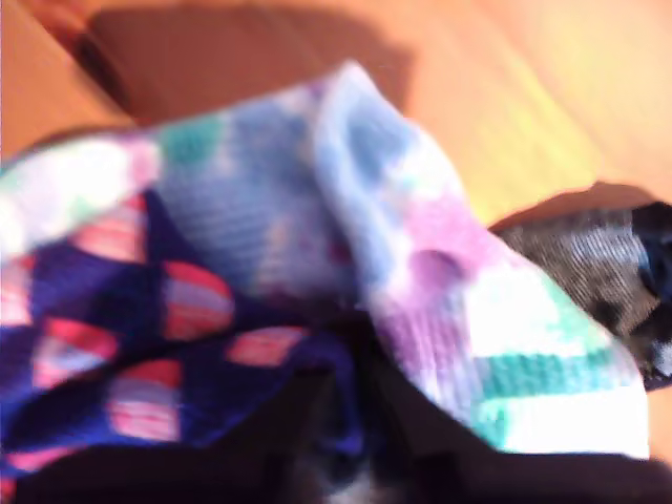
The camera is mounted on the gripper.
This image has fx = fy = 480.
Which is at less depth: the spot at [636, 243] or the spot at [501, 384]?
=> The spot at [501, 384]
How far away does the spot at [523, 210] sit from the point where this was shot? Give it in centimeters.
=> 15.1 cm
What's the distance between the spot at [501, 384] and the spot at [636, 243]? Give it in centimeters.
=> 7.4 cm
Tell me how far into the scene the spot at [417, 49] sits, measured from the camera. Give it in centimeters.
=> 14.7 cm
